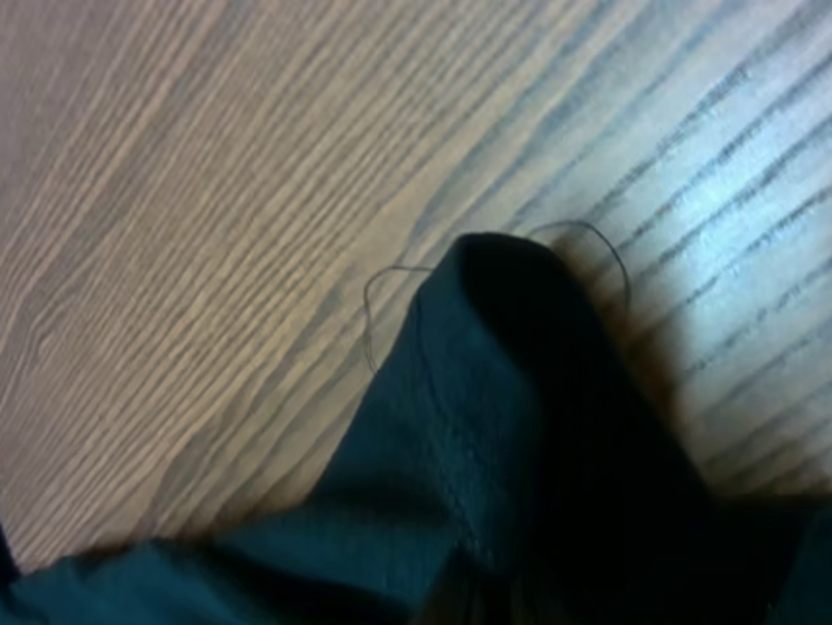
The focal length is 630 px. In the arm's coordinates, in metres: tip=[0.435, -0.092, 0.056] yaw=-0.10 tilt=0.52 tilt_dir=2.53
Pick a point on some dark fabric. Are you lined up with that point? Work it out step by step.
Dark fabric: pixel (511, 556)
Going straight down, the gripper lands at: (603, 459)
Error right in the picture ~ 0.006 m (measured parallel to the ground, though from here the point appears left of the landing spot)
Error up in the picture ~ 0.009 m (measured parallel to the ground, though from here the point appears below the landing spot)
Picture right, in the arm's axes = (cos(yaw), sin(yaw)) = (cos(-0.10), sin(-0.10)) = (0.995, -0.100)
Picture up, in the arm's axes = (-sin(yaw), cos(yaw)) = (0.100, 0.995)
Move = error right * picture right + error up * picture up = 0.006 * (0.995, -0.100) + 0.009 * (0.100, 0.995) = (0.007, 0.008) m
Target = tip + move = (0.435, -0.092) + (0.007, 0.008) = (0.442, -0.084) m
Length of the move = sqrt(0.007**2 + 0.008**2) = 0.011 m
Lined up (within 0.02 m)? 0.011 < 0.02, so yes
